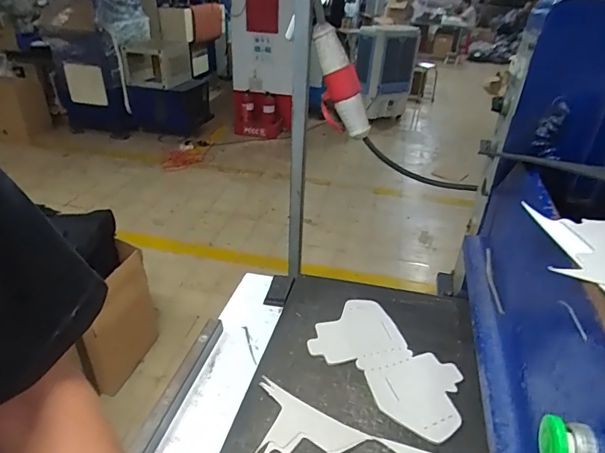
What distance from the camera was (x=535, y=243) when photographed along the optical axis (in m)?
0.448

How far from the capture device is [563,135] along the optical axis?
63.2 centimetres

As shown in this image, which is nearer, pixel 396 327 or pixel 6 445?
pixel 6 445

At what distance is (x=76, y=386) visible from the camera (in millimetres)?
362

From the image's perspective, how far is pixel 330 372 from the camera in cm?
66.9

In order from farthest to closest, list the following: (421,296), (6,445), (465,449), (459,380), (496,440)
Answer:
(421,296), (459,380), (465,449), (496,440), (6,445)

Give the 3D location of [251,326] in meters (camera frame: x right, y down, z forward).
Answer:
(-0.096, 0.190, 0.796)

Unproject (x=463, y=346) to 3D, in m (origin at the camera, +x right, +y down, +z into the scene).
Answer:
(0.274, 0.203, 0.708)

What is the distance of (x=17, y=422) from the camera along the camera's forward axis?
33.8 centimetres

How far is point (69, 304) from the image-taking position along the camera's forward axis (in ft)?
1.130

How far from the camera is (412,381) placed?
65.0 cm

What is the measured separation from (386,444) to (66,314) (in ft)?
1.417

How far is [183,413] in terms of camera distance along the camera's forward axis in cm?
63.4

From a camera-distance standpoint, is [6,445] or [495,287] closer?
[6,445]

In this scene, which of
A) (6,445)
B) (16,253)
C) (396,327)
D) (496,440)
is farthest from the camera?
(396,327)

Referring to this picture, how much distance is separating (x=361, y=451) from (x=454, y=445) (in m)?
0.126

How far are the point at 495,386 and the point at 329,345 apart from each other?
0.935 ft

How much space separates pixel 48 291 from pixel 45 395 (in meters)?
0.090

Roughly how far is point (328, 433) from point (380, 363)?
0.497ft

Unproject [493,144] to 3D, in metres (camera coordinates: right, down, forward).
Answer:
(0.330, -0.142, 0.720)

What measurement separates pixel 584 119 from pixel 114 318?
2132 mm

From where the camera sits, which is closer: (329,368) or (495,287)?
(495,287)

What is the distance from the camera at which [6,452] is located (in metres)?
0.342
